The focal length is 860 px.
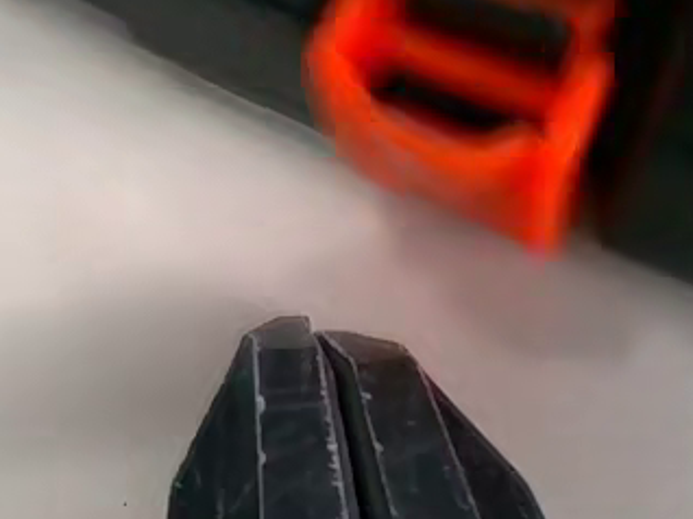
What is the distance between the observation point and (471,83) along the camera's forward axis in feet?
0.321

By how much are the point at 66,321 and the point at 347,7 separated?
5.5cm

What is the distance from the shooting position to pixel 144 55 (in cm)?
14.2

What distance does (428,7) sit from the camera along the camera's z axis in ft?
0.320

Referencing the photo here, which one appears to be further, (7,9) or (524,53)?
(7,9)

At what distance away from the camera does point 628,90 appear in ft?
0.318

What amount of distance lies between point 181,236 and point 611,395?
0.196 feet

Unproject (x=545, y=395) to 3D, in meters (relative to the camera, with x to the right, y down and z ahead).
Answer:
(0.024, 0.016, 0.105)

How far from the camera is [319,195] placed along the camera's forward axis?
0.124 m

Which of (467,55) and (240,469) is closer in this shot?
(240,469)

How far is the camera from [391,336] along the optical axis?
11.0cm

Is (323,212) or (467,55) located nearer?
(467,55)

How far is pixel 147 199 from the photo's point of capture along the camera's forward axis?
0.124m

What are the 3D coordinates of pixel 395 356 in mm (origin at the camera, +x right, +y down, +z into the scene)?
(5, 10, 88)

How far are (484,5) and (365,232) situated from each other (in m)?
0.036

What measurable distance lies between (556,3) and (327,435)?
5.1cm

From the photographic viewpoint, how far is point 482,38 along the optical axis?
0.097 metres

